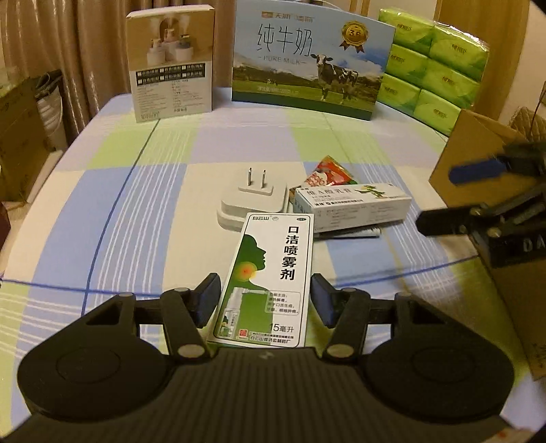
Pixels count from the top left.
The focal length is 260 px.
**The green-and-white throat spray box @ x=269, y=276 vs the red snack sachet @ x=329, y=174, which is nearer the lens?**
the green-and-white throat spray box

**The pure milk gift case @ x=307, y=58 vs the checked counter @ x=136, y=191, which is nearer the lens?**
the checked counter

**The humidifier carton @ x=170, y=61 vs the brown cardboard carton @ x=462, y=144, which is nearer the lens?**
the brown cardboard carton

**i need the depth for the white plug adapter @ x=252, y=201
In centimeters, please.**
22.5 centimeters

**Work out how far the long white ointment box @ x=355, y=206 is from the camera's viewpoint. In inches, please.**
8.6 inches

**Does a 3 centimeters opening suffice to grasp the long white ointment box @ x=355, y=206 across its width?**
no

